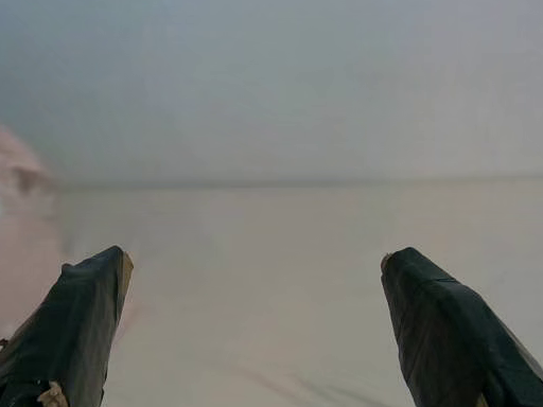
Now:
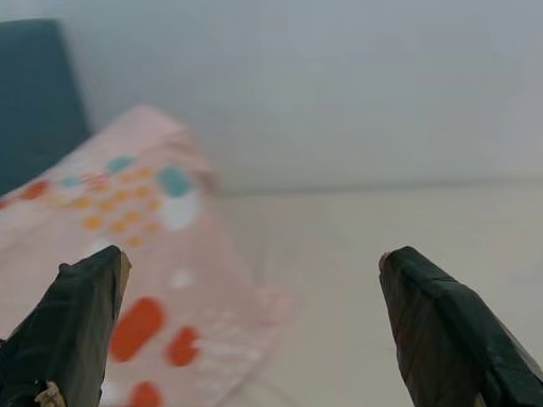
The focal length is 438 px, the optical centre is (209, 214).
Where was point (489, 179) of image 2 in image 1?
[365, 184]
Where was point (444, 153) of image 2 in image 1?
[322, 155]
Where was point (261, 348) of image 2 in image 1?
hidden
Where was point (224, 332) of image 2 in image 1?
hidden
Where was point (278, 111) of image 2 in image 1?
[154, 104]
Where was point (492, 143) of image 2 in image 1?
[367, 148]
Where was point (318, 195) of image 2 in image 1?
[197, 193]
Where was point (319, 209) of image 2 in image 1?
[193, 208]
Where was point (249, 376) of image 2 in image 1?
hidden
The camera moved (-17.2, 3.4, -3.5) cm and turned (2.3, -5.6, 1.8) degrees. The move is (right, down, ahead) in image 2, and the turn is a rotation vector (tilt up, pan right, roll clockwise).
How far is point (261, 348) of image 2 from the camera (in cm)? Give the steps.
In image 1: hidden, so can't triangulate
Depth ≈ 60.8 cm
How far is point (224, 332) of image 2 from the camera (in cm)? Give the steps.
In image 1: hidden, so can't triangulate
Depth ≈ 54.6 cm
